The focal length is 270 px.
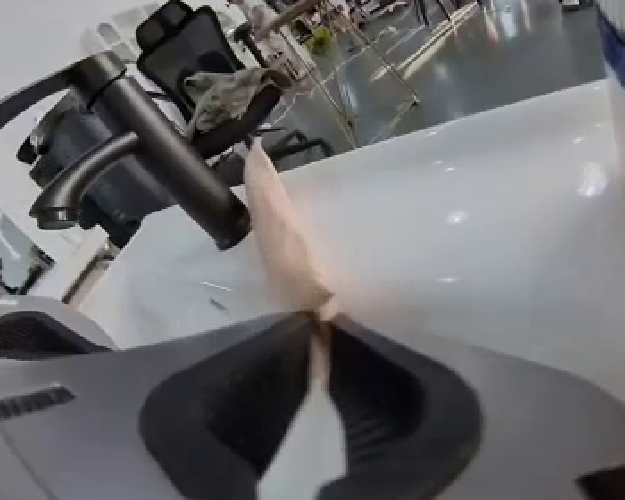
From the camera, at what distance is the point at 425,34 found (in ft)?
5.572

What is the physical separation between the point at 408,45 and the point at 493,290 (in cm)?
246.3

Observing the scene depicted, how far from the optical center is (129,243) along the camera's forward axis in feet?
1.488

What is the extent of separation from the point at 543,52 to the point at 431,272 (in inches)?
58.94

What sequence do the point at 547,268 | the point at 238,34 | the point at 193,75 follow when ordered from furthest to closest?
the point at 193,75 → the point at 238,34 → the point at 547,268

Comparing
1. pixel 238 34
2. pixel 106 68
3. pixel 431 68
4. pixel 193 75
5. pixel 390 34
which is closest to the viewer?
pixel 106 68

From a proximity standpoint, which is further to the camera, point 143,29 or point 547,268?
point 143,29

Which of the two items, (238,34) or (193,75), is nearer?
(238,34)

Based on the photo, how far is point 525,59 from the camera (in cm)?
83.4

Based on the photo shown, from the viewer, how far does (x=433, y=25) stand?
174.4cm

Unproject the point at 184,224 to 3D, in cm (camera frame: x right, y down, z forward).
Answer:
(-16.5, -2.9, 33.4)

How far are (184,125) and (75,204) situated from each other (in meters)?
1.448

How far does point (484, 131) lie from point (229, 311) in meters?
0.206

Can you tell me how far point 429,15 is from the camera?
6.621 feet

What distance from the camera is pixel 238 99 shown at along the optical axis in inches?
39.74

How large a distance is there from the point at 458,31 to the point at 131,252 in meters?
2.328

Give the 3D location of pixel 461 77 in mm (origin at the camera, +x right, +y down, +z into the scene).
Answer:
(750, -822, 1044)

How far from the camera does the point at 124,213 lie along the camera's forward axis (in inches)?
49.81

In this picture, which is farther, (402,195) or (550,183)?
(402,195)

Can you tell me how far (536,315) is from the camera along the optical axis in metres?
0.080

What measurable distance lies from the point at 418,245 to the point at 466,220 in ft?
0.085

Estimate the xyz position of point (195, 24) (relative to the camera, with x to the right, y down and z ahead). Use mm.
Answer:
(-648, -1151, 1044)

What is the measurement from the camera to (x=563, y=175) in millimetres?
91
